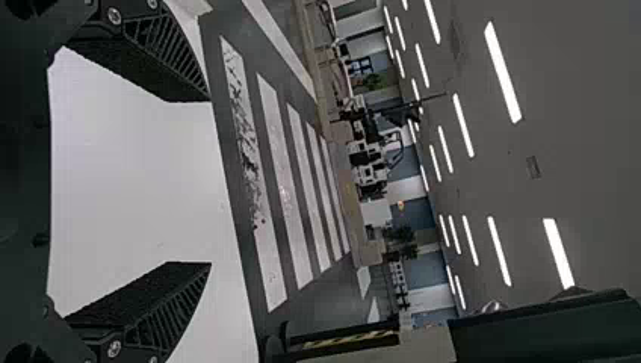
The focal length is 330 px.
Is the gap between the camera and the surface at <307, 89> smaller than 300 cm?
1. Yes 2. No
2
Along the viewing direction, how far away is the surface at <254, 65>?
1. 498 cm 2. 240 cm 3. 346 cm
3
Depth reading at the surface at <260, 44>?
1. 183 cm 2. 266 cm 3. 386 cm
3
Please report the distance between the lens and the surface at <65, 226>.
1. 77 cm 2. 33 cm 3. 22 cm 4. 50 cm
2
